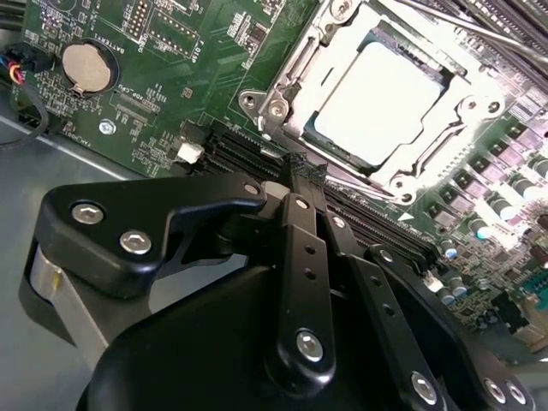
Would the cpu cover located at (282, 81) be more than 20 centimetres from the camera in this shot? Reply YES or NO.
NO
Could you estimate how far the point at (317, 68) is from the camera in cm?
13.8 centimetres
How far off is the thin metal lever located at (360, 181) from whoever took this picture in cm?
17.1 centimetres
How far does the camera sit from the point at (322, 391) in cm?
6.3 centimetres
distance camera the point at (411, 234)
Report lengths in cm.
18.7 centimetres
